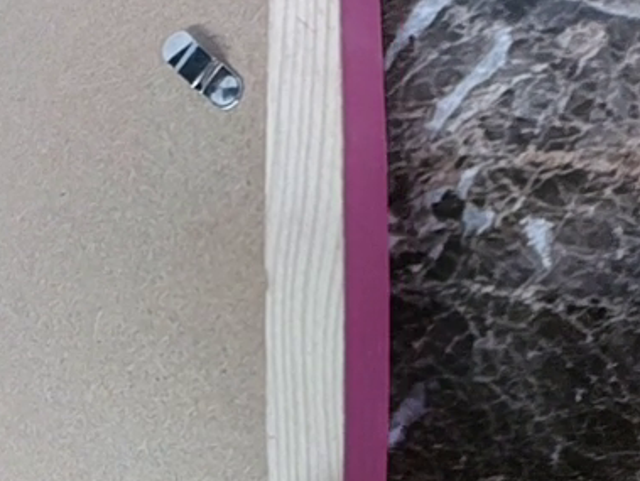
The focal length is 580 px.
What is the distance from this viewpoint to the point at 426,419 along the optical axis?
10.0 centimetres

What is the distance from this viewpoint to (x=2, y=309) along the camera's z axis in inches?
5.81

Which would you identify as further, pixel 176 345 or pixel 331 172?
pixel 176 345

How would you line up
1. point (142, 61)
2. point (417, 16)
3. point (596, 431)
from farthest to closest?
point (142, 61) → point (417, 16) → point (596, 431)

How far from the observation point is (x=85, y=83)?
0.138 meters

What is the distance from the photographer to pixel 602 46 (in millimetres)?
90

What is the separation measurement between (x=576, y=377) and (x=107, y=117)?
11.7cm

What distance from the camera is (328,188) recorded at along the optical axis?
9.1 centimetres

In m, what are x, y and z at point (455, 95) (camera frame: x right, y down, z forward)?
(0.025, -0.027, 0.103)

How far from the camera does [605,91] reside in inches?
3.52

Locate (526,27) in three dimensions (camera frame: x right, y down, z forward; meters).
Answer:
(0.038, -0.039, 0.097)

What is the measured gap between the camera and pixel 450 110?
103 mm

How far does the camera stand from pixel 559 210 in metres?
0.092

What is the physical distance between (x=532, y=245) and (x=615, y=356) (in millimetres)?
24

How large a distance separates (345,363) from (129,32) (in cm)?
9.8

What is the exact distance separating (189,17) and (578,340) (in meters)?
0.105

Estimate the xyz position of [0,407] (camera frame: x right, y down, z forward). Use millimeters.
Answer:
(-93, 48, 145)

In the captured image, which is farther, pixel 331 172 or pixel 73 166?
pixel 73 166

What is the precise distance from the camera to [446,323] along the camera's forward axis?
0.100 m

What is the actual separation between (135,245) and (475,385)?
7.8cm

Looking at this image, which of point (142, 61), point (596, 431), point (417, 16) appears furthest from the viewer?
point (142, 61)

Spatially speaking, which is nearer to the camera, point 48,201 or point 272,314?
point 272,314

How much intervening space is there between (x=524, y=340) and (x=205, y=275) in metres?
0.062
